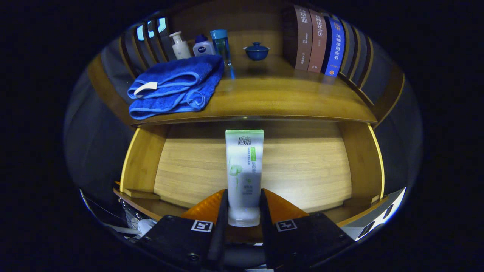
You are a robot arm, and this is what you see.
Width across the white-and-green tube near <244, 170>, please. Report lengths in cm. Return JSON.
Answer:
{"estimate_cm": 3.3}
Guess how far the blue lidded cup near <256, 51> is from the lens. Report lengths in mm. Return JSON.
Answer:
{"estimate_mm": 236}
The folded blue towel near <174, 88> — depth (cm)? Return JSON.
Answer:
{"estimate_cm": 15.8}
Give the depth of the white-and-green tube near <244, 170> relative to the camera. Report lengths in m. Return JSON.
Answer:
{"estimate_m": 0.116}
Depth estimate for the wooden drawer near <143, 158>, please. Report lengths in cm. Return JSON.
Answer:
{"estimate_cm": 21.3}
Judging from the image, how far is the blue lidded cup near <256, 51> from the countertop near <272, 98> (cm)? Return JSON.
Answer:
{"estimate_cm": 19.2}
